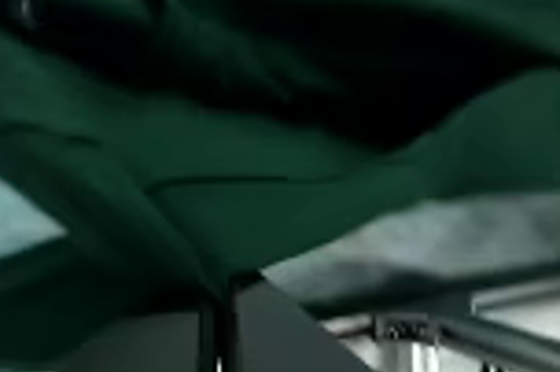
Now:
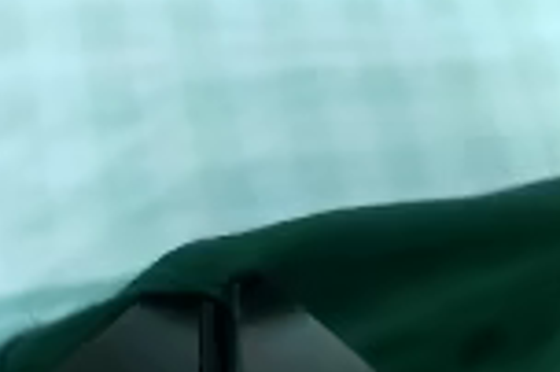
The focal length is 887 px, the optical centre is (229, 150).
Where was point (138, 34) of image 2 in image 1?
out of view
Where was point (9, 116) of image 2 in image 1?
out of view
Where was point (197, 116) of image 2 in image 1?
out of view
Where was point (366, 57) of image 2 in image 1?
out of view
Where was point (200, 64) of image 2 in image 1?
out of view
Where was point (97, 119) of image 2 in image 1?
out of view
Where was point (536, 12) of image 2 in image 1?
out of view
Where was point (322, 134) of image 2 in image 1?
out of view
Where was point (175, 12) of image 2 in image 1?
out of view
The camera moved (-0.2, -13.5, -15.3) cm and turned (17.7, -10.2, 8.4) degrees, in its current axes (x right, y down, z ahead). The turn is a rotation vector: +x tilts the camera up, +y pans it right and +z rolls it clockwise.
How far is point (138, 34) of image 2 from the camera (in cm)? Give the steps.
In image 1: out of view, so can't triangulate
Estimated depth ≈ 70.7 cm
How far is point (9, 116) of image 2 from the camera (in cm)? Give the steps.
In image 1: out of view, so can't triangulate
Estimated depth ≈ 65.6 cm
